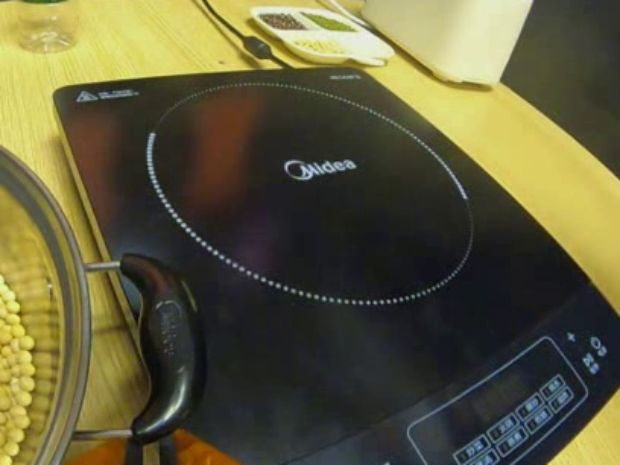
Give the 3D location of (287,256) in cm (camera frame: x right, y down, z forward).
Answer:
(-1.0, 1.2, 22.2)

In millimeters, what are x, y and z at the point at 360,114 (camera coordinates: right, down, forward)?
(39, -91, 332)

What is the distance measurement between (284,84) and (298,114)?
1.69 inches

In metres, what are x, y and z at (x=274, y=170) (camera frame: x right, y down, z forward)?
(-0.019, -0.037, 0.261)

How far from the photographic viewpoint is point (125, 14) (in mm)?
486

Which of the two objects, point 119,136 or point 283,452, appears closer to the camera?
point 283,452

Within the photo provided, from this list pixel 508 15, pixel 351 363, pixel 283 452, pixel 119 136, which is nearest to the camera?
pixel 283 452

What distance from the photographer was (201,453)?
119mm

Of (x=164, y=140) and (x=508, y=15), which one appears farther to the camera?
(x=508, y=15)

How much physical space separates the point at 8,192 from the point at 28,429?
0.375 feet

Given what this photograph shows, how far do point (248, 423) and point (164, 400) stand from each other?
0.04 meters

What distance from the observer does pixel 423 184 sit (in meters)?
0.29

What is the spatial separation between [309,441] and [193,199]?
13.6 centimetres

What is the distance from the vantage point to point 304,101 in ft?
1.06

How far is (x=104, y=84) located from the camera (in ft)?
0.91

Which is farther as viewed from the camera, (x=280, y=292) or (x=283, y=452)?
(x=280, y=292)

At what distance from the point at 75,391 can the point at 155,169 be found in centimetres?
14.5

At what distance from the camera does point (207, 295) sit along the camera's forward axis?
0.19 meters

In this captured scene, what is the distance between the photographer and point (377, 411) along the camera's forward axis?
0.595 ft

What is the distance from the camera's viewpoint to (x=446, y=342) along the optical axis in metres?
0.21

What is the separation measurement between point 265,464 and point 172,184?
0.503 feet

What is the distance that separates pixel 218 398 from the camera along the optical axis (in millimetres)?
165

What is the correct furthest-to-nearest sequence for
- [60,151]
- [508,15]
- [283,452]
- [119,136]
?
1. [508,15]
2. [60,151]
3. [119,136]
4. [283,452]
